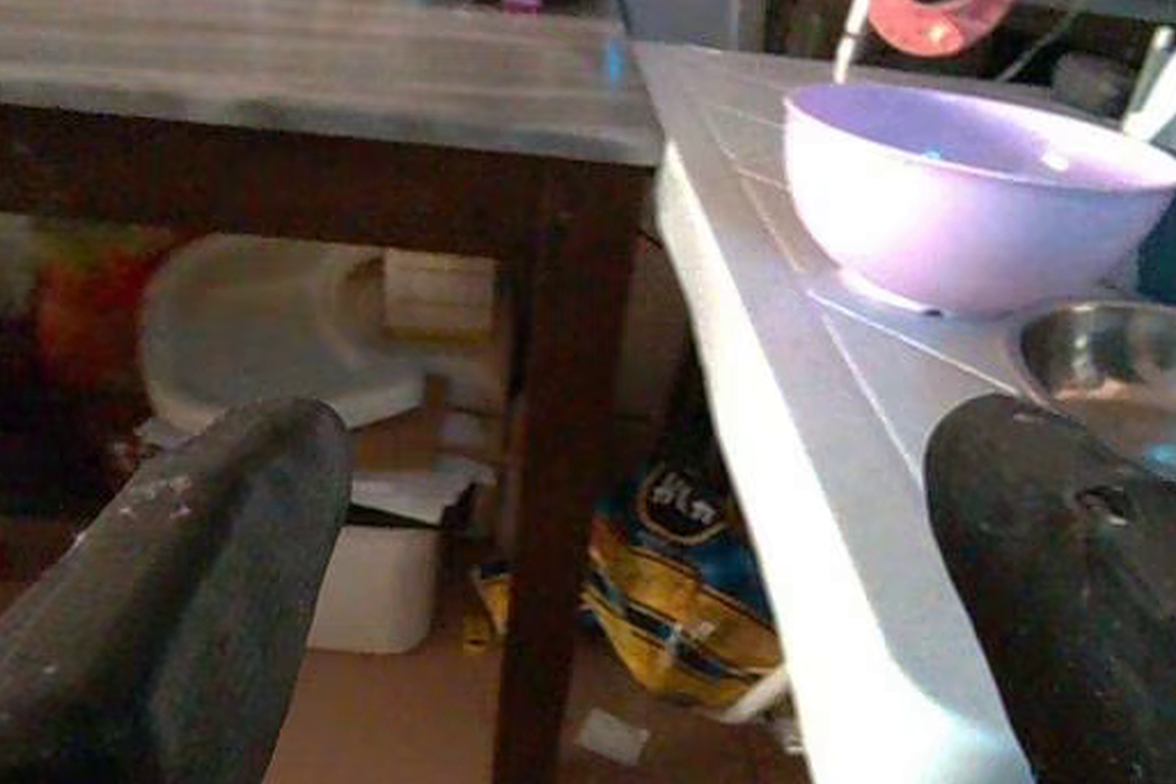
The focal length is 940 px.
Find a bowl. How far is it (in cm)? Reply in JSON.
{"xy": [977, 191], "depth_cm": 28.9}
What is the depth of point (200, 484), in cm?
7.2
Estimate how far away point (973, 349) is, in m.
0.320
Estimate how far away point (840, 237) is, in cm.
33.3
